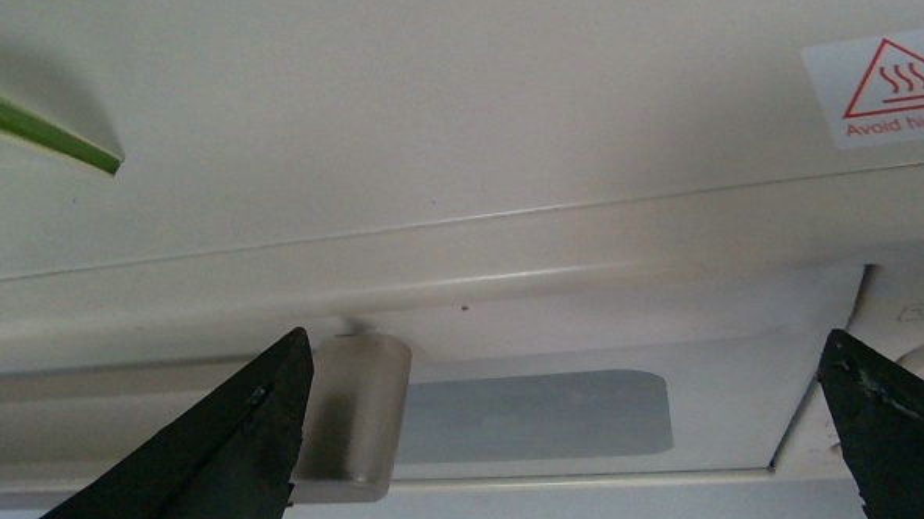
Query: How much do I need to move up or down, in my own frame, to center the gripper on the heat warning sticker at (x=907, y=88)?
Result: Up 0.038 m.
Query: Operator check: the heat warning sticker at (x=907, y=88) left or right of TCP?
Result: Right.
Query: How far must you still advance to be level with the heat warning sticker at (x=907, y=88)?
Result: ~0.015 m.
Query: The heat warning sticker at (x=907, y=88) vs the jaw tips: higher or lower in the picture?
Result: Higher.
